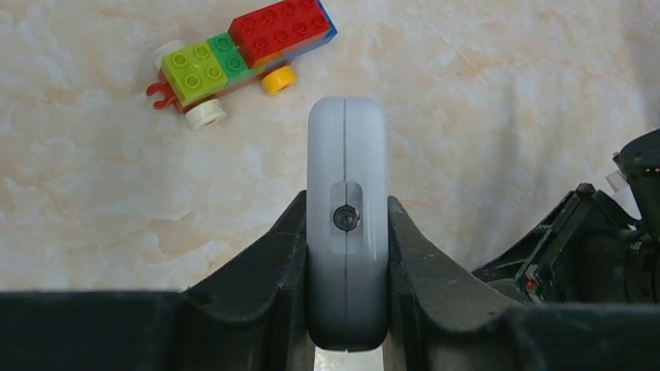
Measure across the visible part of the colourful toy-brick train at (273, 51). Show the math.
Actual size ≈ 12.9 cm
Edge pixels: (162, 94), (334, 29)
Size in pixels = sqrt((334 - 162)^2 + (94 - 29)^2) = 184 px
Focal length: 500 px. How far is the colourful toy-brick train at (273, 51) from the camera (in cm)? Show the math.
Distance from the camera = focal length * actual size / size in pixels = 500 * 12.9 / 184 = 35.1 cm
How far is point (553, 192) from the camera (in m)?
0.49
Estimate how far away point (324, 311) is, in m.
0.10
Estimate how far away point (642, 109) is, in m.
0.59
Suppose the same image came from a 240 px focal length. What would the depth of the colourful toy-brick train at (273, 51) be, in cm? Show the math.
Distance from the camera = focal length * actual size / size in pixels = 240 * 12.9 / 184 = 16.8 cm
